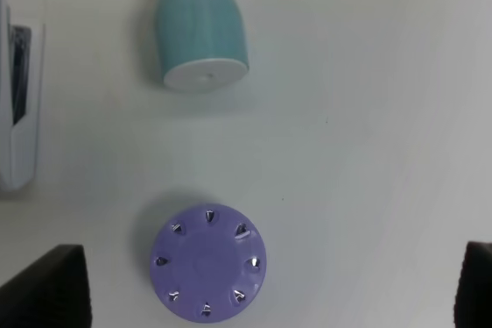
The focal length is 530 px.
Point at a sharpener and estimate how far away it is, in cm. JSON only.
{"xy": [200, 27], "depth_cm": 34.3}
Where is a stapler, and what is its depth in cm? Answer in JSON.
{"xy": [12, 107], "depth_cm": 39.3}
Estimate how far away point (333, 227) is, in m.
0.409
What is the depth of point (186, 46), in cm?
34.1
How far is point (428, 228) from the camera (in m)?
0.413
